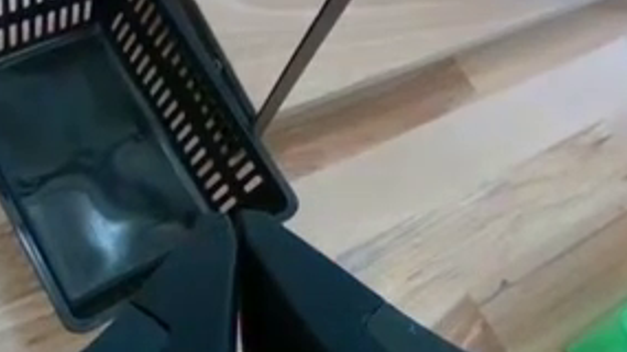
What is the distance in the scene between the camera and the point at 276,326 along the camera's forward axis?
82mm

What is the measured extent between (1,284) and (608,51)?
43.0 centimetres

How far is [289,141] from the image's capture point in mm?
391

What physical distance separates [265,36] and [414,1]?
0.321ft

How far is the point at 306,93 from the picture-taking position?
1.151ft

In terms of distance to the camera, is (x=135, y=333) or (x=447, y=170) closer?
(x=135, y=333)

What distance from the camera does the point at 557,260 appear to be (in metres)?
0.440

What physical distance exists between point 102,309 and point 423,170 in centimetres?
20.0

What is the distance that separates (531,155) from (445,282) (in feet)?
0.363

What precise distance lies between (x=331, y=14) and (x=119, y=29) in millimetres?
126

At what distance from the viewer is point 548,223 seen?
0.448m

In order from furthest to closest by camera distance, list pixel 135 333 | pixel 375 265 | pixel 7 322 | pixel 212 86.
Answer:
pixel 375 265 → pixel 212 86 → pixel 7 322 → pixel 135 333

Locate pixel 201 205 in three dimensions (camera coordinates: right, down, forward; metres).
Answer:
(-0.057, 0.015, 0.352)

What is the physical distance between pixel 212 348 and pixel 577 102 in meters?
0.471

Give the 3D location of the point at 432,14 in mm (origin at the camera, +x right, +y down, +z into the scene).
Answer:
(63, -90, 407)

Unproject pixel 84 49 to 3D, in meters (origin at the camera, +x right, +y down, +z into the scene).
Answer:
(-0.119, -0.066, 0.353)

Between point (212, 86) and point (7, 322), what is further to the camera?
point (212, 86)

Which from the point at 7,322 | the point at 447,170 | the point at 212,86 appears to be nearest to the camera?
the point at 7,322

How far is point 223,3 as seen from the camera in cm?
35.1

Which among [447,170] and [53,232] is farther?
[447,170]

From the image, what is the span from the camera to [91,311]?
12.18 inches

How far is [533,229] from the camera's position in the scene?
44.1cm

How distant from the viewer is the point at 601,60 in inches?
20.64
